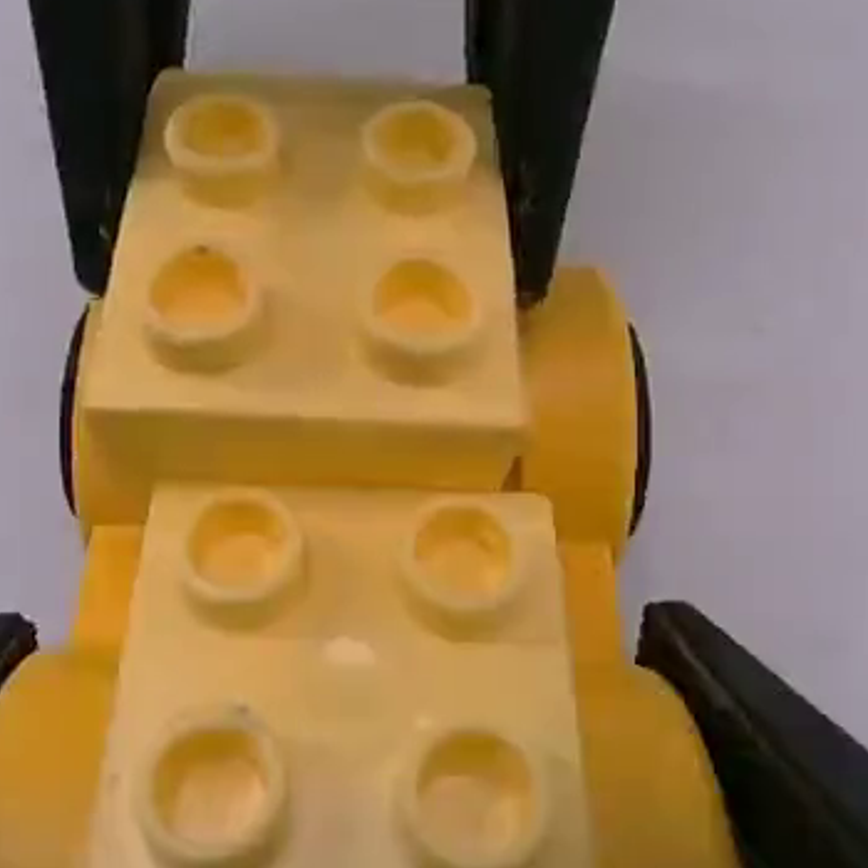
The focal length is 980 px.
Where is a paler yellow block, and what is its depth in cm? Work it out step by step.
Location: (345, 713)
Opposite edges: (120, 689), (571, 689)
Apparent size = 571 − 120 = 451 px
True size ≈ 3.1 cm
Depth = focal length × true size / apparent size = 980 × 3.1 / 451 = 6.7 cm
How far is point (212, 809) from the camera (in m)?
0.062
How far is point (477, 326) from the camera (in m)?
0.076
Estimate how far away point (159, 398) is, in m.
0.074
